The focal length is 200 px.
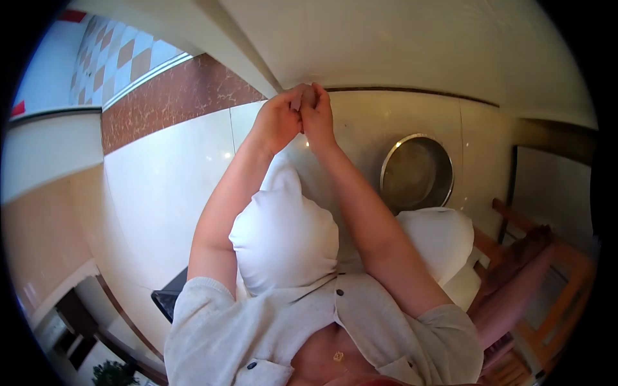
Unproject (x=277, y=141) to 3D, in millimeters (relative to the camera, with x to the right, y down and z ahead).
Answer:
(-44, -89, 319)

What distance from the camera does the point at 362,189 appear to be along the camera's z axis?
0.33 meters

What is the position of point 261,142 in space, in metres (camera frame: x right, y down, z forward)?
(-0.067, -0.083, 0.304)

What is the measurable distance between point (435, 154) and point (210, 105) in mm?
753

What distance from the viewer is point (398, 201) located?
1.924 feet

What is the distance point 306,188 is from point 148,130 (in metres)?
0.65

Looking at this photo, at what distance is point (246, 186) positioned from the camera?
12.04 inches

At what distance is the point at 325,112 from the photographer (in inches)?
13.49

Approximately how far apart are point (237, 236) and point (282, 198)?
84 millimetres

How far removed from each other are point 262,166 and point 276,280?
18.0 centimetres

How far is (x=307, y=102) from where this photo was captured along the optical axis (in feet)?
1.12

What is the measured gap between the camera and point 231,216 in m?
0.30

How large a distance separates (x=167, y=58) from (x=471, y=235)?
104.5 centimetres

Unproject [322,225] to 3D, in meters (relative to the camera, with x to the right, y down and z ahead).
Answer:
(0.022, 0.036, 0.239)

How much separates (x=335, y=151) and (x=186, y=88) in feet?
1.87

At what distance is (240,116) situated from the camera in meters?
0.56

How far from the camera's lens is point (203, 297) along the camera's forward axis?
0.647 ft

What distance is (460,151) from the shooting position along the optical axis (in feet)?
1.77
